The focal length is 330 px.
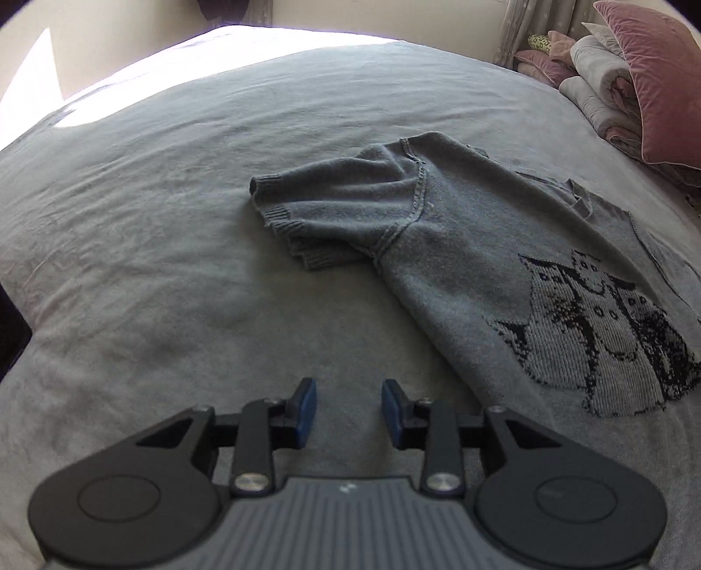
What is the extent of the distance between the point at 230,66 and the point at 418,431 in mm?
781

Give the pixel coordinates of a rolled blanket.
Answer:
[602, 67]

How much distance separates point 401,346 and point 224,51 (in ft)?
3.158

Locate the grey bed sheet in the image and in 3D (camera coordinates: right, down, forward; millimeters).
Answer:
(175, 219), at (-140, -73, 231)

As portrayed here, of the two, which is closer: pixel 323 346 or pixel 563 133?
pixel 323 346

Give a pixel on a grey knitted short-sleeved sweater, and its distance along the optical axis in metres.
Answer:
(473, 245), 0.228 metres

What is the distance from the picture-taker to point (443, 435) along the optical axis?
0.078 metres

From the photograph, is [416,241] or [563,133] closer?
[416,241]

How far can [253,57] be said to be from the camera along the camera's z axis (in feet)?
1.982

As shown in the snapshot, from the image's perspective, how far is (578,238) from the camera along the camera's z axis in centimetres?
25.9

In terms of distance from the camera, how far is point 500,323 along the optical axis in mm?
192

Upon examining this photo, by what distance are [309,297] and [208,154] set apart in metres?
0.220

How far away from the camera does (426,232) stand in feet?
0.719

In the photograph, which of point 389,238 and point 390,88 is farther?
point 390,88

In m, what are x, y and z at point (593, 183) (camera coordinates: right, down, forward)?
(0.394, -0.202, 0.385)

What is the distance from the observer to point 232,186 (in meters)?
0.263

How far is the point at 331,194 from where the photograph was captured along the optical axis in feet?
0.813

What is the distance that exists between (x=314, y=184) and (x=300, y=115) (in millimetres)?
194

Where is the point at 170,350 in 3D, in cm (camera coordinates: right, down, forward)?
(-10.2, 2.4, 16.8)

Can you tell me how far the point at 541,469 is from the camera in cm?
5.7
